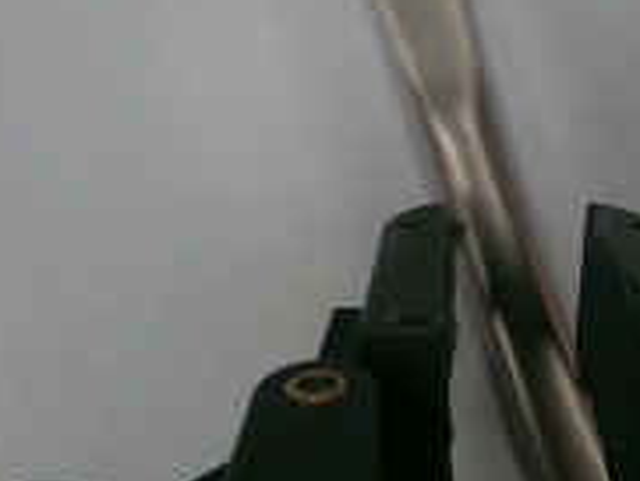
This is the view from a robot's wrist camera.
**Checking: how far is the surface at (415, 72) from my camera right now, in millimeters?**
120 mm

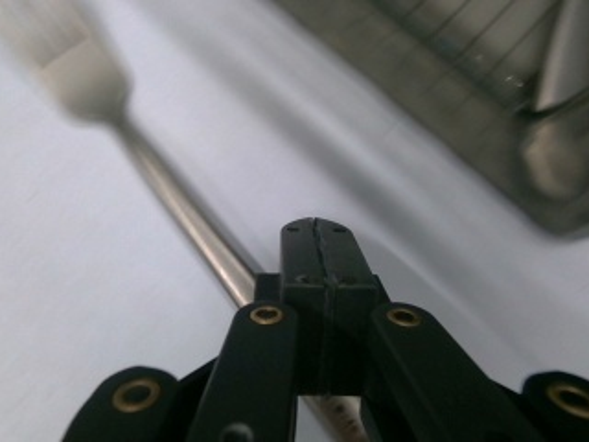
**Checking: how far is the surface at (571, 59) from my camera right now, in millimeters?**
127 mm

